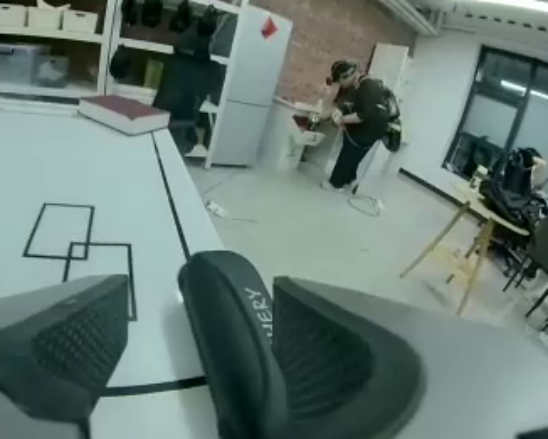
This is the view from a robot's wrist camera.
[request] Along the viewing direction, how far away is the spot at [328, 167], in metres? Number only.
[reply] 3.333
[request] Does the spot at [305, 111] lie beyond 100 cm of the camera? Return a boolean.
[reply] True
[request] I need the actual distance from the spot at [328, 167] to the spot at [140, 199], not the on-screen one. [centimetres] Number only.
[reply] 321.0
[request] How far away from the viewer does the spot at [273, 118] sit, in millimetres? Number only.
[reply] 2664
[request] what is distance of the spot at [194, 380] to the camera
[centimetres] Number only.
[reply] 17.6
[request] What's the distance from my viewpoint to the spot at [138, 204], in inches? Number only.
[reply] 12.2
